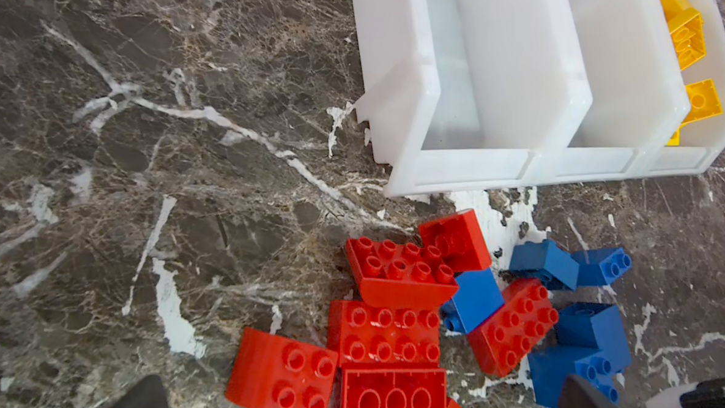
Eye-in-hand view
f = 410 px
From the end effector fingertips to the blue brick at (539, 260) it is 22.8 centimetres.
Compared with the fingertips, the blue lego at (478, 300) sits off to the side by 7.6 centimetres right.
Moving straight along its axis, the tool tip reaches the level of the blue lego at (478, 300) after 13.7 centimetres.
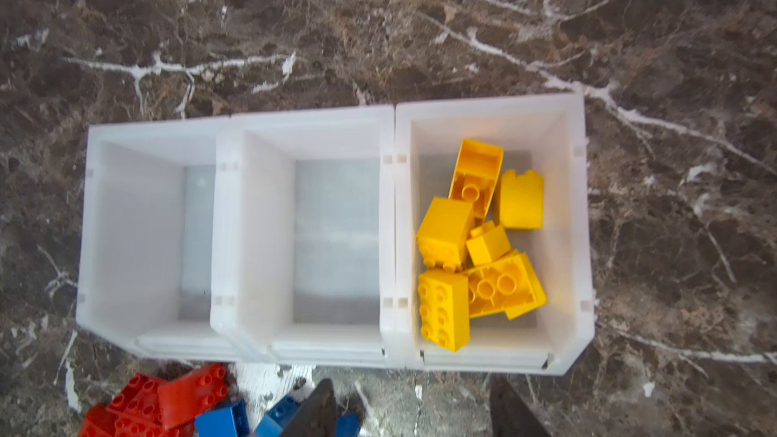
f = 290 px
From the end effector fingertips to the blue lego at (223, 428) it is 26.7 centimetres.
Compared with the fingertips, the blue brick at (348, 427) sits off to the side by 5.4 centimetres left.
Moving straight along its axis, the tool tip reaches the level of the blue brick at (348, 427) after 8.9 centimetres.
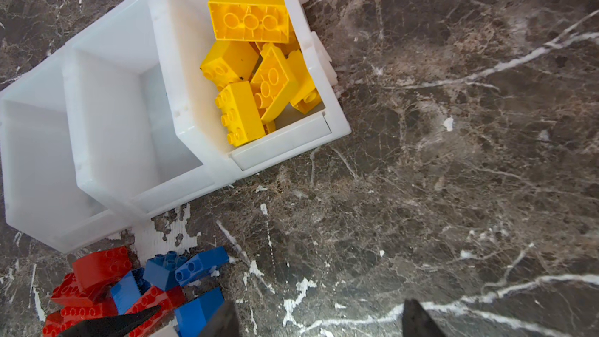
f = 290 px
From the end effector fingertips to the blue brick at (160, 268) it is 25.5 centimetres.
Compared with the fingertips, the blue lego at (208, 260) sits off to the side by 10.6 centimetres left.
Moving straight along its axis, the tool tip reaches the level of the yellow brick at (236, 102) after 17.2 centimetres.
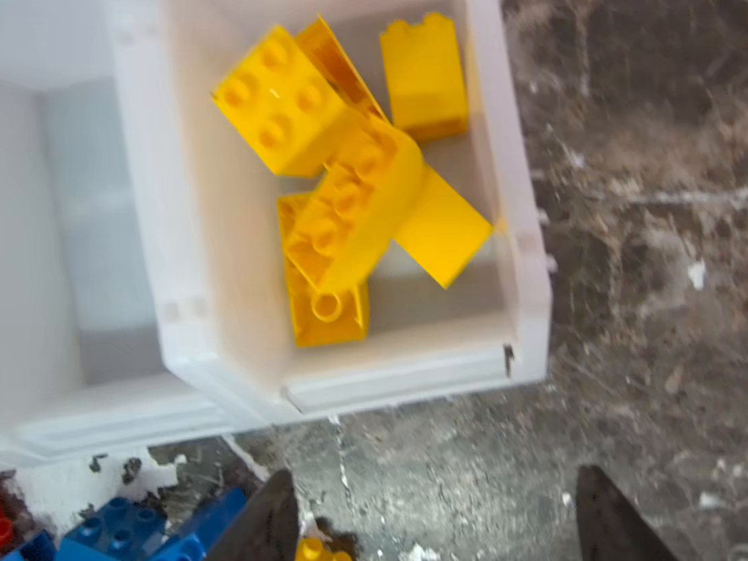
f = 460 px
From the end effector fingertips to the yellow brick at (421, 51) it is 15.5 centimetres.
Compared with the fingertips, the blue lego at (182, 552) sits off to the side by 10.9 centimetres left.
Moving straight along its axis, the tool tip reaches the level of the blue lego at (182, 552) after 5.5 centimetres.
